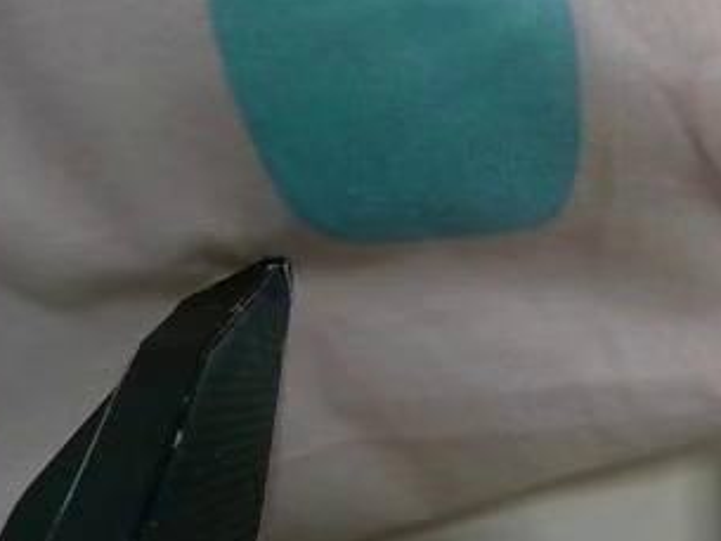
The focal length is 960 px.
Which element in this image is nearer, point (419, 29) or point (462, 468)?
point (419, 29)

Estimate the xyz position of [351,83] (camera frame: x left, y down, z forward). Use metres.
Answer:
(0.001, -0.018, 0.090)

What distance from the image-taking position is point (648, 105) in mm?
91

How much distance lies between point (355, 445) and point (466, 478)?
0.057ft

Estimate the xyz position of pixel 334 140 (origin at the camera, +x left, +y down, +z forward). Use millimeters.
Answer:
(2, -13, 93)

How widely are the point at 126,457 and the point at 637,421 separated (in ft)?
0.213

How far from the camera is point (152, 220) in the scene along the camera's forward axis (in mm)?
101

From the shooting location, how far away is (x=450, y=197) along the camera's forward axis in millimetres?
98

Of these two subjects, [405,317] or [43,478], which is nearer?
[43,478]

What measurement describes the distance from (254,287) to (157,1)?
3.0 cm

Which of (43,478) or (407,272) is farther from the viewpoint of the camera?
(407,272)

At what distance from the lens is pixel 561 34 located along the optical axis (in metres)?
0.087

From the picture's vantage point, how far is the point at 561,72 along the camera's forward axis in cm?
8.9

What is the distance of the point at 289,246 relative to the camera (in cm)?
10.4

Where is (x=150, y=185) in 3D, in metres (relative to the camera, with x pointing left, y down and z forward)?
(0.021, -0.009, 0.098)

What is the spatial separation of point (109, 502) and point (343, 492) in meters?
0.055

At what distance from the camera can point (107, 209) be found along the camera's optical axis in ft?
0.328

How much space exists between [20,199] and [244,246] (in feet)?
0.073

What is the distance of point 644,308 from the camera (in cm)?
11.1

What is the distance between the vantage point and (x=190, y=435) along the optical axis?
0.083m
